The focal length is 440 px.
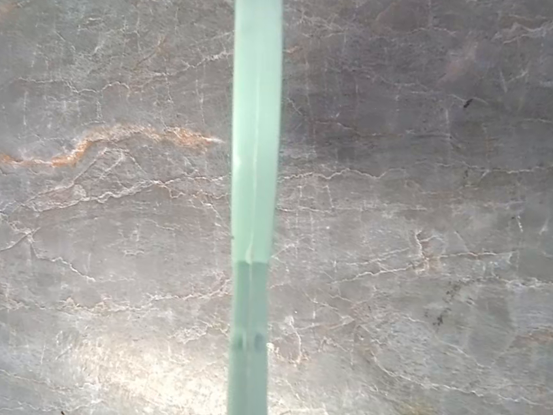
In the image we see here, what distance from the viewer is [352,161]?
264mm

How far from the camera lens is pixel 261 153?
9.3cm

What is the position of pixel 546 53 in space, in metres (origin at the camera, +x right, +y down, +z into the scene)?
(0.144, -0.077, 0.253)

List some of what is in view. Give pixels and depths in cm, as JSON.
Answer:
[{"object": "green brush", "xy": [255, 113], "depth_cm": 9.2}]

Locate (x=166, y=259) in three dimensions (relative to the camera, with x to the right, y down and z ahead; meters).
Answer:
(-0.072, 0.031, 0.278)

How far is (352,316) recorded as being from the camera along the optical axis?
26.1 cm

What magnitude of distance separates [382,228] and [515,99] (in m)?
0.096

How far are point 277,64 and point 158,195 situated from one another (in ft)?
0.670

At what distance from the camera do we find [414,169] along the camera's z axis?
0.852ft

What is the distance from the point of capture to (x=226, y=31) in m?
0.278

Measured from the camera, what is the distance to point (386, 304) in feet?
0.850

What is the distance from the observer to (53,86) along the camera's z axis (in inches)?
11.56

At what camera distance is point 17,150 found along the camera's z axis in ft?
0.971

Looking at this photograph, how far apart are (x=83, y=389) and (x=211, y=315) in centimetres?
10.3

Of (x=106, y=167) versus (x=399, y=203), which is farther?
(x=106, y=167)

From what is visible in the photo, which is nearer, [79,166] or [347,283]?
[347,283]

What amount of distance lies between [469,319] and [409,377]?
45 millimetres
